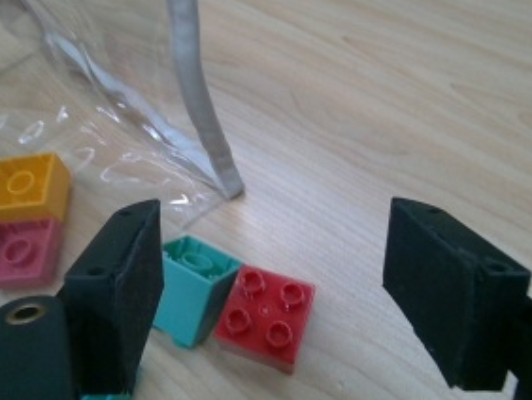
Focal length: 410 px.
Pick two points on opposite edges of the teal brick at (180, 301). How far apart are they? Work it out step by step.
Actual size ≈ 4.0 cm
Endpoints: (167, 332), (206, 244)
Apparent size = √((206 − 167)² + (332 − 244)²) = 96 px
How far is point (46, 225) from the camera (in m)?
0.197
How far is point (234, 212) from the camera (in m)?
0.204
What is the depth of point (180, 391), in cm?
16.1
